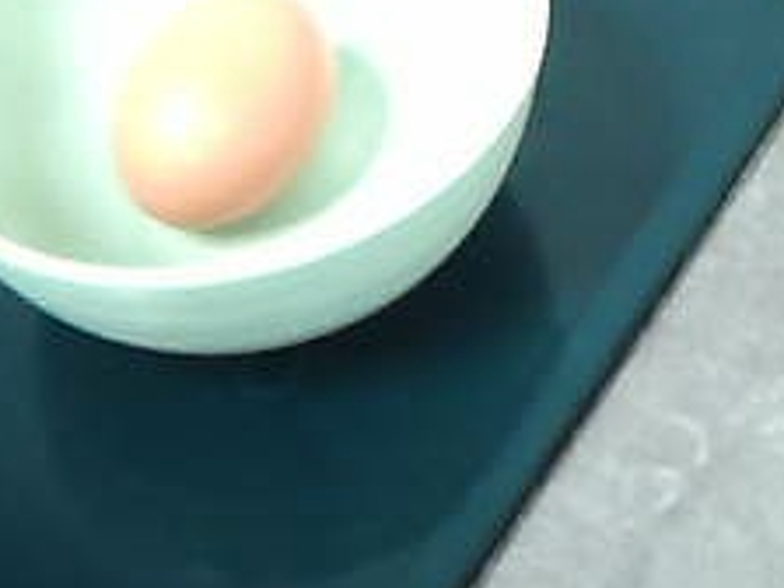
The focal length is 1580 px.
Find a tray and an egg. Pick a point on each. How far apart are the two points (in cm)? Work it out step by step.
Tray: at (22, 512), depth ≈ 32.2 cm
Egg: at (232, 85), depth ≈ 33.9 cm
Gap across the image ≈ 9.9 cm
Depth gap = 33.9 - 32.2 = 1.7 cm
Straight-line distance = √(gap across the image² + depth gap²) = √(9.9² + 1.7²) = 10.0 cm
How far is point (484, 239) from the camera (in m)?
0.350
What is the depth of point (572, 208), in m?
0.352
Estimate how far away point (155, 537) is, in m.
0.315
